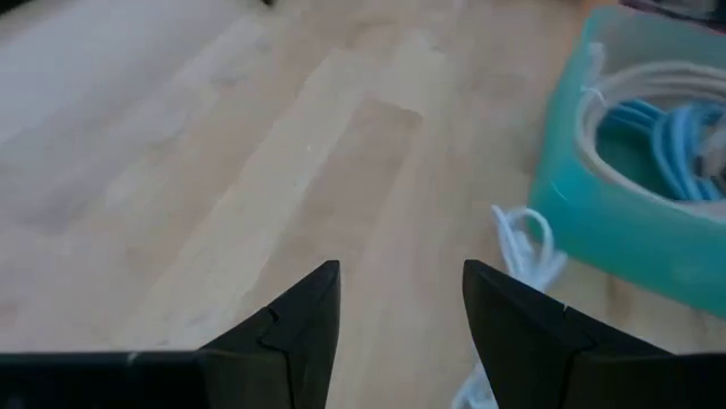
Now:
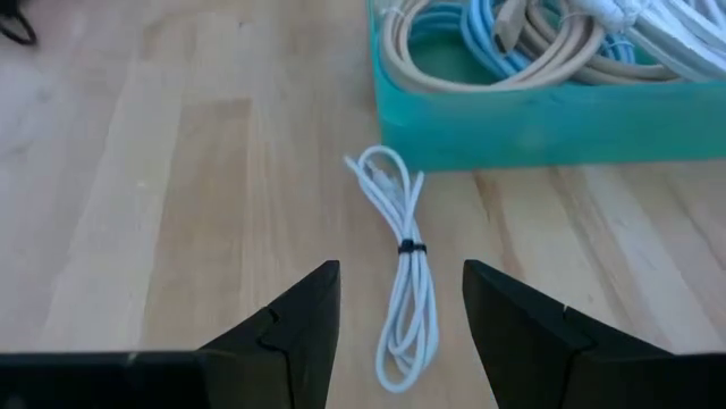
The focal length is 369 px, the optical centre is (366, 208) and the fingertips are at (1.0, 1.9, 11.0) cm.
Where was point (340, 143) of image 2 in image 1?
[490, 193]
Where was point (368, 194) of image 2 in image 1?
[503, 249]
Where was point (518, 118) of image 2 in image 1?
[686, 245]
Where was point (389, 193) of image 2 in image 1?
[524, 257]
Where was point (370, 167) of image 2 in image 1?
[515, 225]
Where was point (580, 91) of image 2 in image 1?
out of view
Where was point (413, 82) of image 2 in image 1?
[589, 162]
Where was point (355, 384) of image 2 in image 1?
out of view
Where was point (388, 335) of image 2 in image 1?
[470, 391]
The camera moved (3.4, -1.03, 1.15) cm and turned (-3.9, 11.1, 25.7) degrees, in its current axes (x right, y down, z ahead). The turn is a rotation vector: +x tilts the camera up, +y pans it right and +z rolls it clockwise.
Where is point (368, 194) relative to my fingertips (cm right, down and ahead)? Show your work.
Match in image 1: (503, 249)
Lens distortion: small
Corrected for the turn = (503, 249) rotated by (3.9, -11.1, -25.7) degrees = (427, 178)
Disparity in x = 427 - 368 = 59 px
Pixels from centre = 427 - 366 = 61 px
Depth = (focal length * move right - pixels from centre * move ahead) / disparity = (369 * 3.4 - 61 * 1.15) / 59 = (1254.6 - 70.15) / 59 = 1184.45 / 59 = 20.1 cm
Right of the camera = (x - centre x) * depth / focal length = (368 - 366) * 20.1 / 369 = 0.1 cm
Down from the camera = (y - centre y) * depth / focal length = (194 - 208) * 20.1 / 369 = -0.8 cm
Offset = (right, down, depth) - fingertips = (0.1, -0.8, 20.1) - (1.0, 1.9, 11.0) = (-0.9, -2.7, 9.1) cm
Between the fingers? no
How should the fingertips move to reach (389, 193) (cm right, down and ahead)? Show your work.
Match in image 1: (524, 257)
Lens distortion: small
Corrected for the turn = (524, 257) rotated by (3.9, -11.1, -25.7) degrees = (447, 177)
Disparity in x = 447 - 389 = 58 px
Pixels from centre = 447 - 366 = 81 px
Depth = (focal length * move right - pixels from centre * move ahead) / disparity = (369 * 3.4 - 81 * 1.15) / 58 = (1254.6 - 93.15) / 58 = 1161.45 / 58 = 20.0 cm
Right of the camera = (x - centre x) * depth / focal length = (389 - 366) * 20.0 / 369 = 1.2 cm
Down from the camera = (y - centre y) * depth / focal length = (193 - 208) * 20.0 / 369 = -0.8 cm
Offset = (right, down, depth) - fingertips = (1.2, -0.8, 20.0) - (1.0, 1.9, 11.0) = (0.2, -2.7, 9.0) cm
Between the fingers? no
